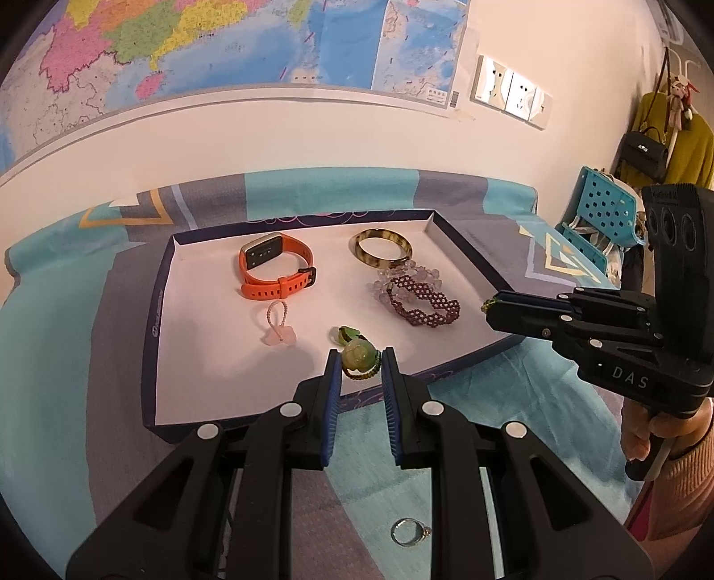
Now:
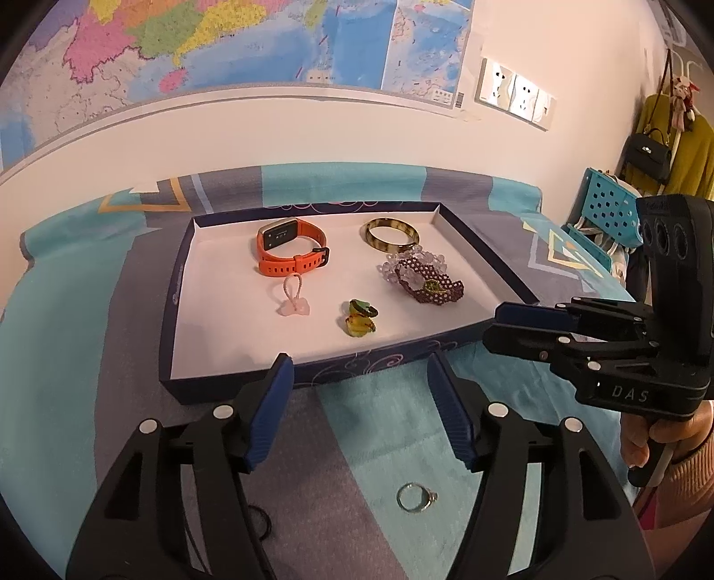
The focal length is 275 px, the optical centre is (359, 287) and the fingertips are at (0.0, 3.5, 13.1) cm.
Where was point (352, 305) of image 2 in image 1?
[341, 333]
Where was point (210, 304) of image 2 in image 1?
[192, 332]
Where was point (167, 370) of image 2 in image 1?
[150, 413]
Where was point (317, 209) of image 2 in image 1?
[303, 221]
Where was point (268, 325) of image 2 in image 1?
[253, 356]
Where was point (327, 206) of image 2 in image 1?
[313, 218]
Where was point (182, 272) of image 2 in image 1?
[162, 298]
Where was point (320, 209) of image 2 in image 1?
[306, 221]
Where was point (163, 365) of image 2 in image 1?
[146, 407]
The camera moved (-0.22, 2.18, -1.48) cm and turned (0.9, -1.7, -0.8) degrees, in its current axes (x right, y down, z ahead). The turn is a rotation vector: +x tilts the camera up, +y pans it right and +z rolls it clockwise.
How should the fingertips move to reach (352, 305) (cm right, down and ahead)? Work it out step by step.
In image 1: (341, 333)
Lens distortion: small
Corrected for the turn = (341, 333) rotated by (-0.9, 1.7, 0.8) degrees = (348, 337)
Shift in y = 337 - 305 = 32 px
Pixels from centre = 337 - 287 = 50 px
Depth = (focal length * move down - pixels from centre * move ahead) / shift = (275 * 2.18 - 50 * (-1.48)) / 32 = (599.5 - (-74)) / 32 = 673.5 / 32 = 21.0 cm
Right of the camera = (x - centre x) * depth / focal length = (352 - 359) * 21.0 / 275 = -0.5 cm
Down from the camera = (y - centre y) * depth / focal length = (305 - 287) * 21.0 / 275 = 1.4 cm
From the fingertips = (right, down, depth) - fingertips = (-0.5, 1.4, 21.0) - (0.0, 3.5, 13.1) = (-0.5, -2.1, 7.9) cm
Between the fingers? no
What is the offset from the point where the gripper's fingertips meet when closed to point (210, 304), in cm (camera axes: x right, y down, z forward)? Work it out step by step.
In image 1: (192, 332)
Lens distortion: too large to triangulate
Depth by eye ≈ 19.6 cm
Right of the camera ≈ -11.9 cm
Down from the camera ≈ 1.3 cm
From the fingertips = (right, down, depth) - fingertips = (-11.9, 1.3, 19.6) - (0.0, 3.5, 13.1) = (-11.9, -2.2, 6.5) cm
Between the fingers? no
